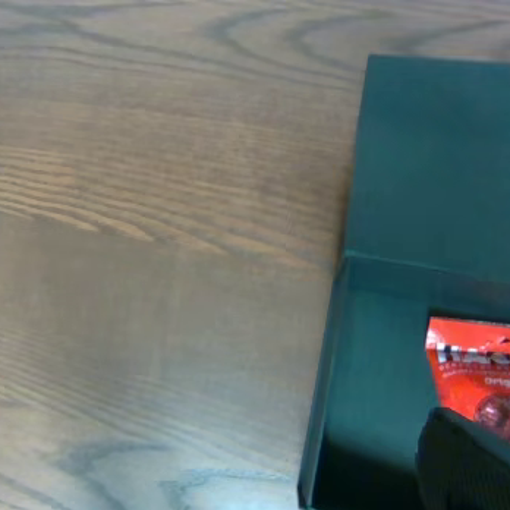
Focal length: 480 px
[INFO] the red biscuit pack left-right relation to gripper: Right.
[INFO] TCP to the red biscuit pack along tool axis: 21.4 centimetres.
